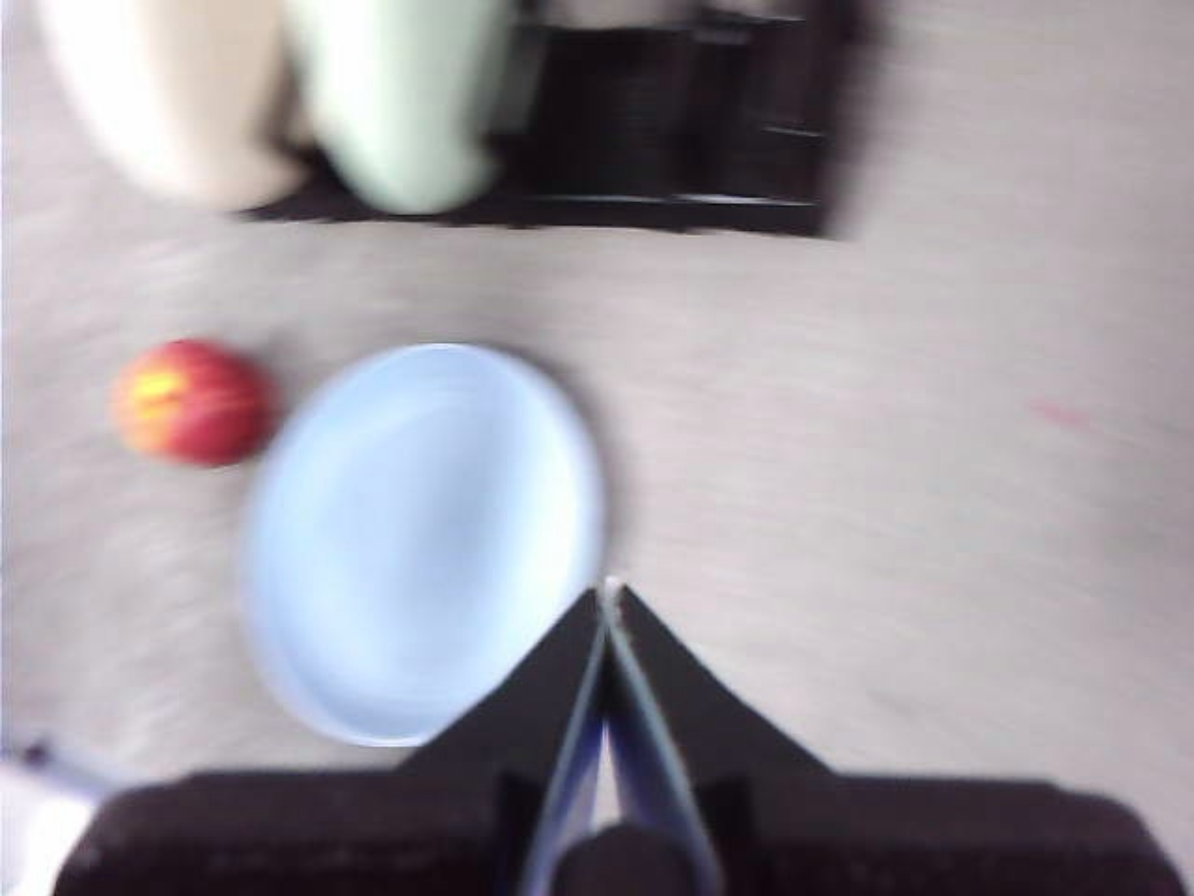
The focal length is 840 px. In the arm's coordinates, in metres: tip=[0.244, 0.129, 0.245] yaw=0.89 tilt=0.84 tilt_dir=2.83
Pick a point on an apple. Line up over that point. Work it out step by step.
Apple: at (193, 402)
Going straight down, the gripper lands at: (831, 727)
Error right in the picture ≈ -0.307 m
Error up in the picture ≈ 0.166 m
Picture right, in the arm's axes = (cos(yaw), sin(yaw)) = (cos(0.89), sin(0.89)) = (0.629, 0.777)
Picture up, in the arm's axes = (-sin(yaw), cos(yaw)) = (-0.777, 0.629)
Move = error right * picture right + error up * picture up = -0.307 * (0.629, 0.777) + 0.166 * (-0.777, 0.629) = (-0.322, -0.134) m
Target = tip + move = (0.244, 0.129) + (-0.322, -0.134) = (-0.078, -0.005) m
Distance to move = sqrt((-0.322)^2 + (-0.134)^2) = 0.349 m
Already lined up (within 0.02 m)? 0.349 >= 0.02, so no
